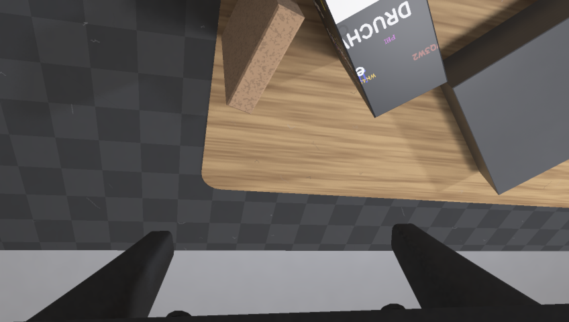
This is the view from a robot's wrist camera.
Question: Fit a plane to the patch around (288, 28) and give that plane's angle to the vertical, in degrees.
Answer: 90°

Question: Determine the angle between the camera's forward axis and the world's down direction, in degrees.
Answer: 40°

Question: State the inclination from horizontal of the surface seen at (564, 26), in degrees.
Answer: 0°

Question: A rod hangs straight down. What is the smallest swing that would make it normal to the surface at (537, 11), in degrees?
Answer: 90°

